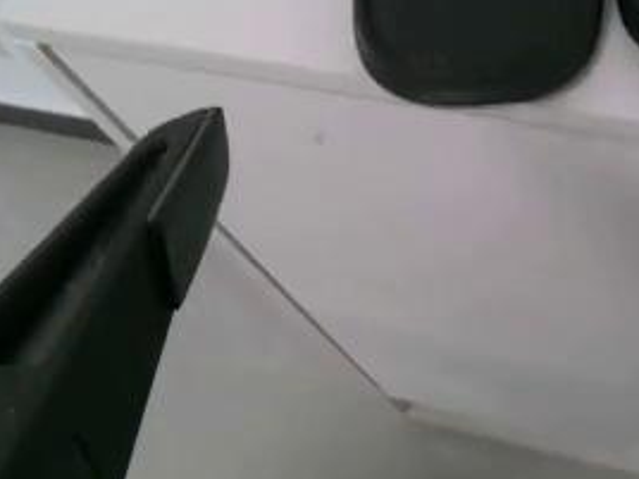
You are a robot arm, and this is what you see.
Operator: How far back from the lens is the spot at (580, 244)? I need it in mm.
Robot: 332
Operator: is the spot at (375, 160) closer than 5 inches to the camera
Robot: no
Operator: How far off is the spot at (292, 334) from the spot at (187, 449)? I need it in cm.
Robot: 20.7
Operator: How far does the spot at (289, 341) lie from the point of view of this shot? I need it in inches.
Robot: 45.4
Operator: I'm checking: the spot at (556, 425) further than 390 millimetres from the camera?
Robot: yes
